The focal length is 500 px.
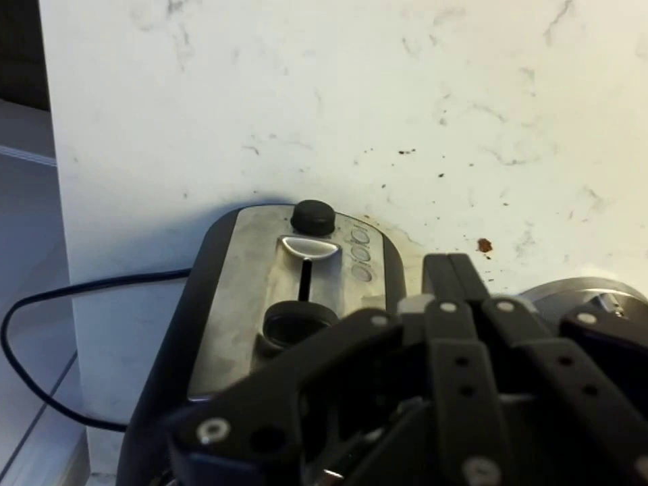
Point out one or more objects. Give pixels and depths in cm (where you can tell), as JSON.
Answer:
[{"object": "dial", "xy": [314, 218], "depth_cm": 31.7}, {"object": "metal stand", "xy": [591, 297]}]

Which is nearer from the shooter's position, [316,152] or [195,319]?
[195,319]

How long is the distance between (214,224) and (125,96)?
0.100m

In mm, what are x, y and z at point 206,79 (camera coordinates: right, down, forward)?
(-75, -105, 325)

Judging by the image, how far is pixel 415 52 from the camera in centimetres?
30.8

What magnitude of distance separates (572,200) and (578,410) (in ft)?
1.024

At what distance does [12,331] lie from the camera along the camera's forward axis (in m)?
0.736

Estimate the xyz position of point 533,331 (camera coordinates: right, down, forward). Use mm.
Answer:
(50, 21, 114)

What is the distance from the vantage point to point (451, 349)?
101 mm

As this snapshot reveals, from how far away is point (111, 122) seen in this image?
1.131 feet

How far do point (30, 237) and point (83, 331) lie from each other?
0.566m

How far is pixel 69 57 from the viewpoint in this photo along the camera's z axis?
325 millimetres

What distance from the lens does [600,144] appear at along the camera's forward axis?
329 millimetres

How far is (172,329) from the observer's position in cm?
28.3

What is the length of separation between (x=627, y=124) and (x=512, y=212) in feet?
0.311

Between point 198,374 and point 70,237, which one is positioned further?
point 70,237

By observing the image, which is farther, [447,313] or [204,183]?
[204,183]

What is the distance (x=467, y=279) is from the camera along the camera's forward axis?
144 millimetres
